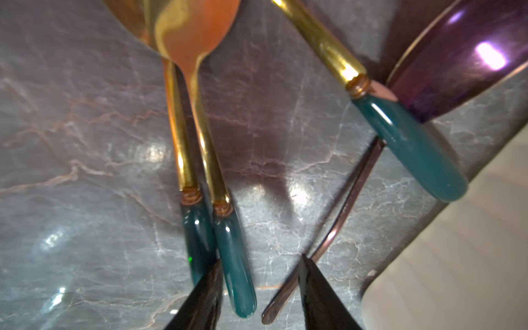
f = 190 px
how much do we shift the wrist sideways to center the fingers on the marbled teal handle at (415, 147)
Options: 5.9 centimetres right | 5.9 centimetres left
5.9 centimetres right
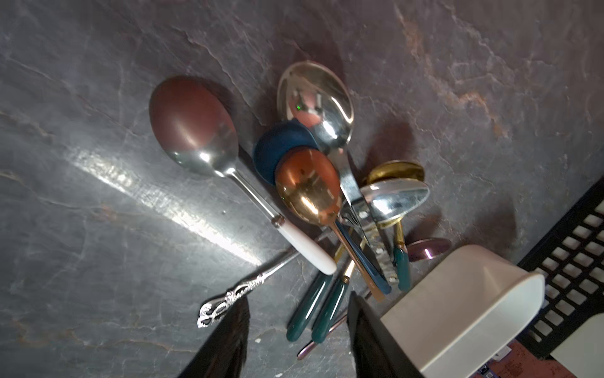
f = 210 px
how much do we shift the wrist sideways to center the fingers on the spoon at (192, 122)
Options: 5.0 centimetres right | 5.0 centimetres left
5.0 centimetres left
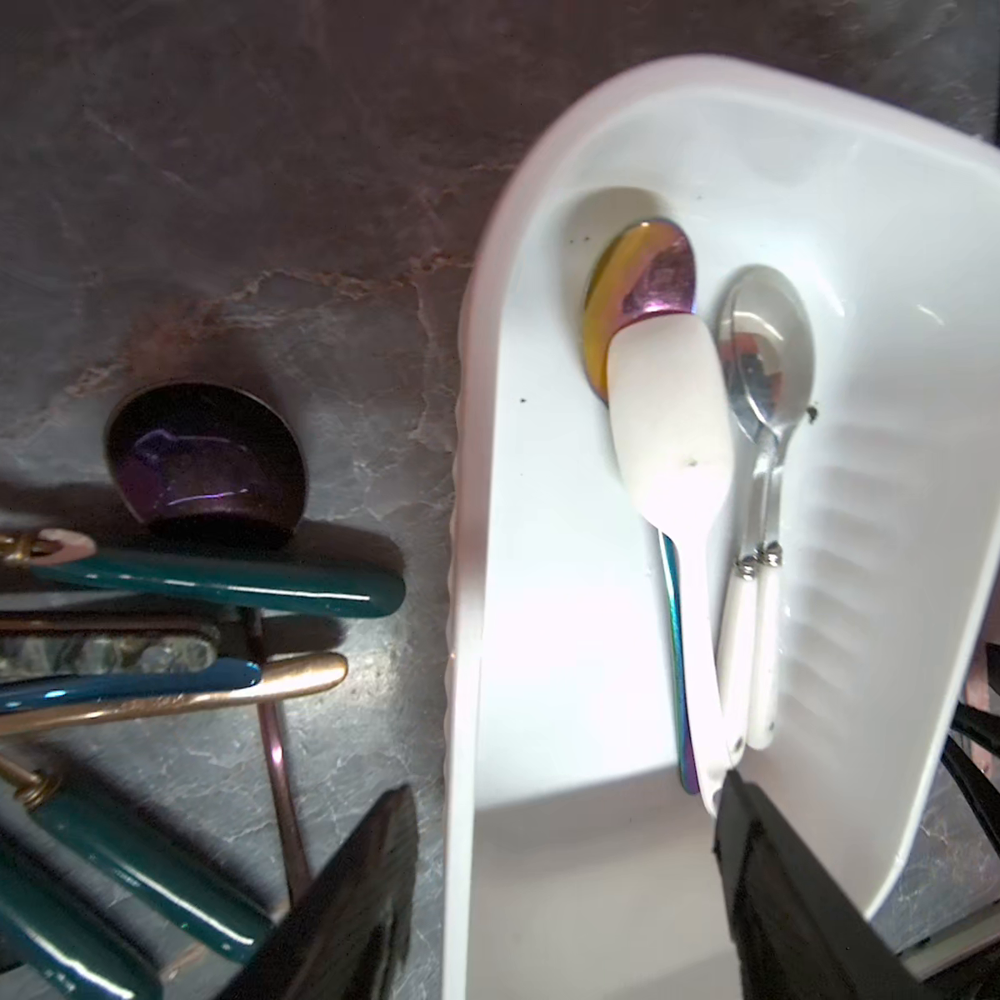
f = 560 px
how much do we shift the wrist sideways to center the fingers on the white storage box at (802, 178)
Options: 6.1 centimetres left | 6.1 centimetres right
6.1 centimetres right
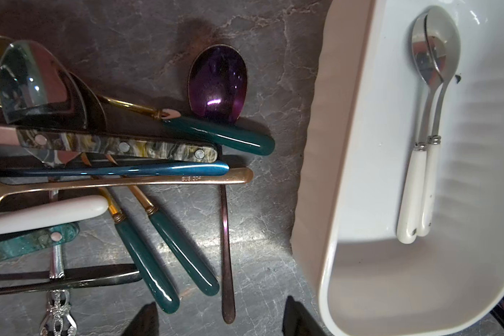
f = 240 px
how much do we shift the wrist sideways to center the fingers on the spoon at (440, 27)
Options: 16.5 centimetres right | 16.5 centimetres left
16.5 centimetres right
